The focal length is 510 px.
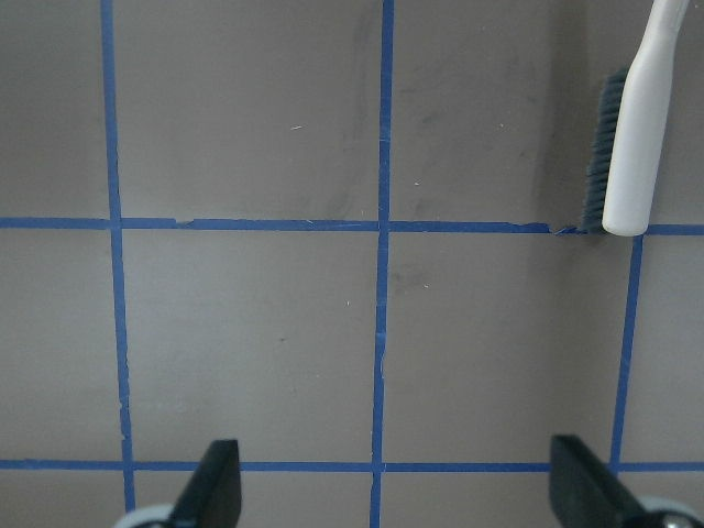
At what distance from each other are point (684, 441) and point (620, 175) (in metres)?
0.298

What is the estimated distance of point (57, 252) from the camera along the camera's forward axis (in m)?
0.470

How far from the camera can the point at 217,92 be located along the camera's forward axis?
0.450m

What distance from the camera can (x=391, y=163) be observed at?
462 mm

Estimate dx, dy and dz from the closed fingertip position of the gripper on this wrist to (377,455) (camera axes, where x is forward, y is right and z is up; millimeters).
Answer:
(346, 12, -131)

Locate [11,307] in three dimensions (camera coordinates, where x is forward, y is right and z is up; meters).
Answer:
(0.477, -0.321, -0.039)

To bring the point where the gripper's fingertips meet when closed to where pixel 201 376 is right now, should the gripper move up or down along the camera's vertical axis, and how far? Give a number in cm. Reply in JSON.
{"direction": "down", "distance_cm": 4.9}

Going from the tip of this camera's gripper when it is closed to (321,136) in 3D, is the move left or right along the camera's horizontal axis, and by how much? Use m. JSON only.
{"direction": "left", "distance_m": 0.041}

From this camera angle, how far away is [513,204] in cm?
46.9

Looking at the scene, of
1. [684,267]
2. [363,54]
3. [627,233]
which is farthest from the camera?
[684,267]

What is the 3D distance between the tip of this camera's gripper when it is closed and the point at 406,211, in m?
0.329

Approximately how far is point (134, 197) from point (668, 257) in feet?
1.633

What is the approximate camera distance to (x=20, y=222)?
46.5 cm

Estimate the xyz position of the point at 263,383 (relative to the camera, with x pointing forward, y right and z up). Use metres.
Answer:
(0.493, -0.087, -0.113)

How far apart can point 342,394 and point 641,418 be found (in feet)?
0.976

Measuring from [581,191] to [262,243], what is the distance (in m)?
0.297

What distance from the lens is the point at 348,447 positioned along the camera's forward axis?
0.505 metres

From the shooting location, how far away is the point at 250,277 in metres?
0.476

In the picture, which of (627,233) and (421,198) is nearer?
(627,233)

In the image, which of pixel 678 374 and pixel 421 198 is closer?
pixel 421 198

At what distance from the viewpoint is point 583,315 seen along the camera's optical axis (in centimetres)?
48.7

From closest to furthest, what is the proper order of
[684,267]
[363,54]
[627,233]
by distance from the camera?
[627,233] < [363,54] < [684,267]

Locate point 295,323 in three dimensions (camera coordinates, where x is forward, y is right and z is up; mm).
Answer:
(484, -55, -55)

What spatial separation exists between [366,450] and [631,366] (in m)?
0.271

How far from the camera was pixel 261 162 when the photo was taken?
46.0 centimetres

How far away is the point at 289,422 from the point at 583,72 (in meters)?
0.423
